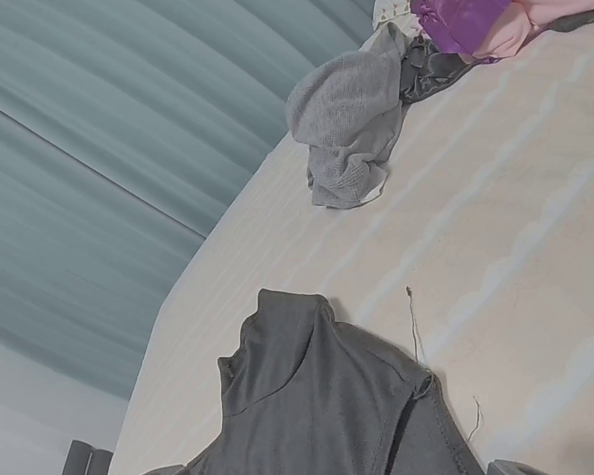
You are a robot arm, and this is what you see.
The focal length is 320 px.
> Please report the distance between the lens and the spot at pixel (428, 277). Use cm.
~22.4 centimeters
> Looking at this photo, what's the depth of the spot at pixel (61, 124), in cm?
~134.8 centimeters
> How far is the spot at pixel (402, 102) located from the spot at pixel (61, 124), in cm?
~157.3 centimeters
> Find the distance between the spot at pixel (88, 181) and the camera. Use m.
~1.508 meters
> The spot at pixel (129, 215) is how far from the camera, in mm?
~1621 millimeters
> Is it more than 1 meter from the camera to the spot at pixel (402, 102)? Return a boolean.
false
